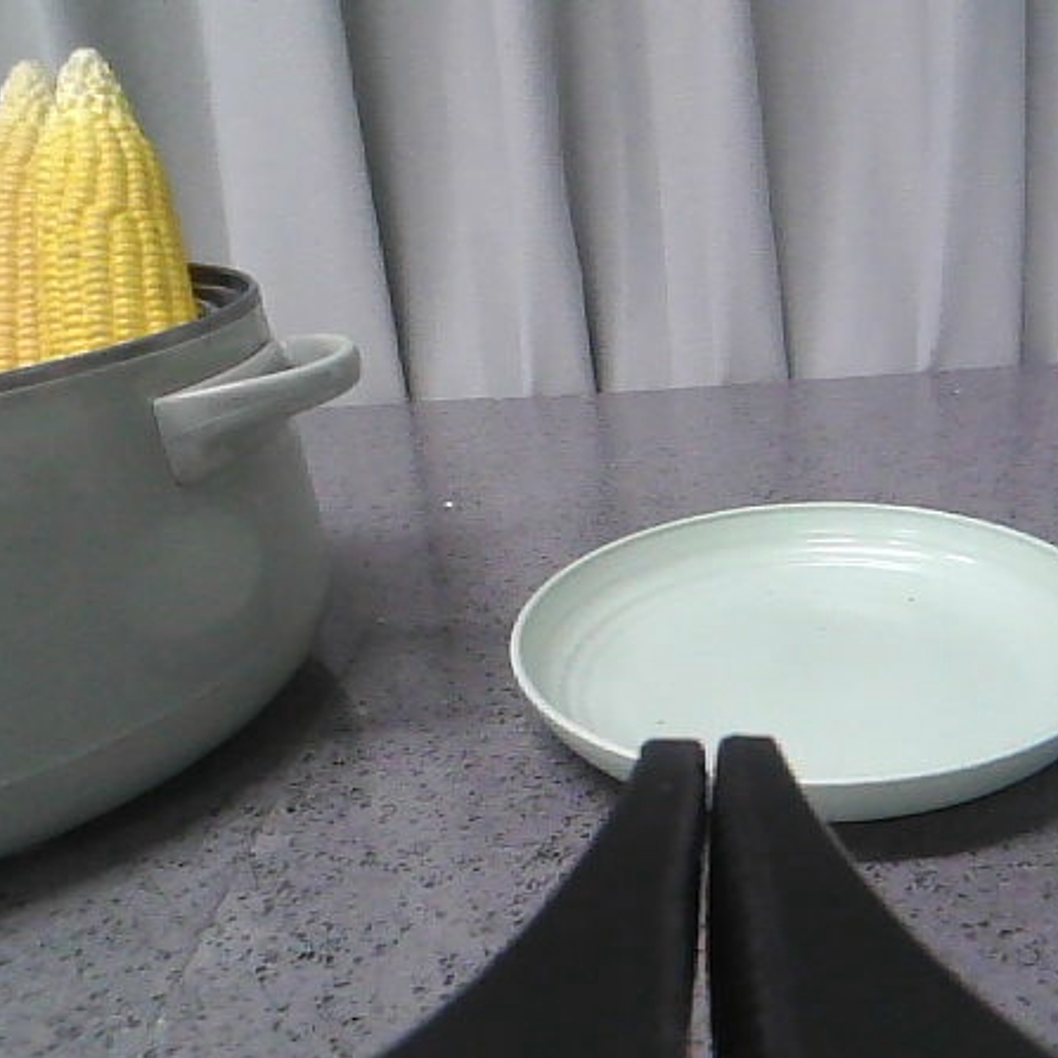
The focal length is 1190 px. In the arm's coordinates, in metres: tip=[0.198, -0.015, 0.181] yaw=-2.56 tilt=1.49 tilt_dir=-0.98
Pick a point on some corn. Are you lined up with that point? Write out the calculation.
Corn: pixel (114, 282)
Spot straight below the gripper: below the image
Offset right in the image ≈ -0.184 m
Offset up in the image ≈ 0.280 m
Image right, in the arm's axes = (cos(yaw), sin(yaw)) = (cos(-2.56), sin(-2.56)) = (-0.836, -0.549)
Image up, in the arm's axes = (-sin(yaw), cos(yaw)) = (0.549, -0.836)
Move = offset right × image right + offset up × image up = -0.184 × (-0.836, -0.549) + 0.280 × (0.549, -0.836) = (0.308, -0.133) m
New position = tip + move = (0.198, -0.015) + (0.308, -0.133) = (0.506, -0.148) m
Length of the move = √(0.308² + (-0.133)²) = 0.335 m
Lined up (within 0.02 m)? 0.335 ≥ 0.02, so no
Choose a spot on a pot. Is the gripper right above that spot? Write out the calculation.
Pot: pixel (140, 562)
Spot straight below the gripper: below the image
Offset right in the image ≈ -0.152 m
Offset up in the image ≈ 0.187 m
Image right, in the arm's axes = (cos(yaw), sin(yaw)) = (cos(-2.56), sin(-2.56)) = (-0.836, -0.549)
Image up, in the arm's axes = (-sin(yaw), cos(yaw)) = (0.549, -0.836)
Move = offset right × image right + offset up × image up = -0.152 × (-0.836, -0.549) + 0.187 × (0.549, -0.836) = (0.230, -0.073) m
New position = tip + move = (0.198, -0.015) + (0.230, -0.073) = (0.428, -0.088) m
Length of the move = √(0.230² + (-0.073)²) = 0.241 m
Lined up (within 0.02 m)? 0.241 ≥ 0.02, so no
